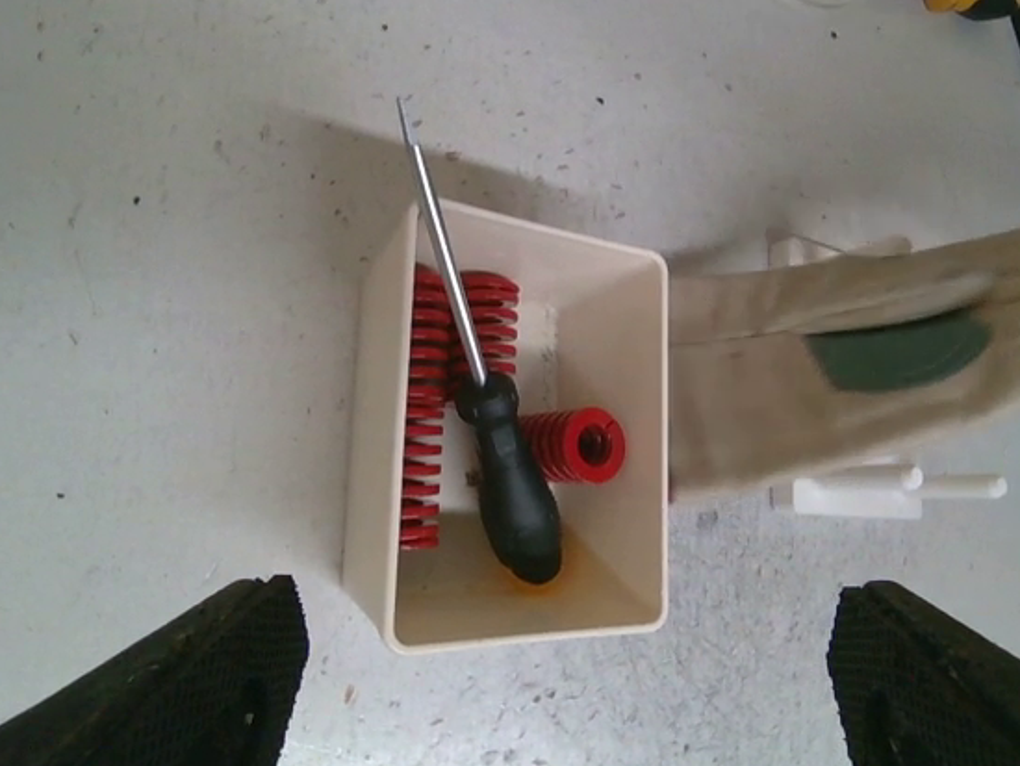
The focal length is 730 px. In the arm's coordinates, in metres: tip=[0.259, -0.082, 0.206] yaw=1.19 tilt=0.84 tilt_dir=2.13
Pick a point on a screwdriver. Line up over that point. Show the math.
Screwdriver: pixel (518, 509)
Spot straight below the gripper: (273, 555)
Gap right in the picture: about 0.080 m
Gap up in the picture: about 0.017 m
Picture right, in the arm's axes = (cos(yaw), sin(yaw)) = (cos(1.19), sin(1.19)) = (0.372, 0.928)
Picture up, in the arm's axes = (-sin(yaw), cos(yaw)) = (-0.928, 0.372)
Move = gap right * picture right + gap up * picture up = 0.080 * (0.372, 0.928) + 0.017 * (-0.928, 0.372) = (0.014, 0.081) m
New position = tip + move = (0.259, -0.082) + (0.014, 0.081) = (0.273, -0.001) m
Length of the move = sqrt(0.014^2 + 0.081^2) = 0.082 m
Lined up before moving (within 0.02 m)? 0.082 >= 0.02, so no
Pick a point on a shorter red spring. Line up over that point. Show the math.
Shorter red spring: pixel (577, 444)
Spot straight below the gripper: (273, 555)
Gap right in the picture: about 0.107 m
Gap up in the picture: about 0.043 m
Picture right, in the arm's axes = (cos(yaw), sin(yaw)) = (cos(1.19), sin(1.19)) = (0.372, 0.928)
Picture up, in the arm's axes = (-sin(yaw), cos(yaw)) = (-0.928, 0.372)
Move = gap right * picture right + gap up * picture up = 0.107 * (0.372, 0.928) + 0.043 * (-0.928, 0.372) = (0.000, 0.115) m
New position = tip + move = (0.259, -0.082) + (0.000, 0.115) = (0.259, 0.033) m
Length of the move = sqrt(0.000^2 + 0.115^2) = 0.115 m
Lined up before moving (within 0.02 m)? 0.115 >= 0.02, so no
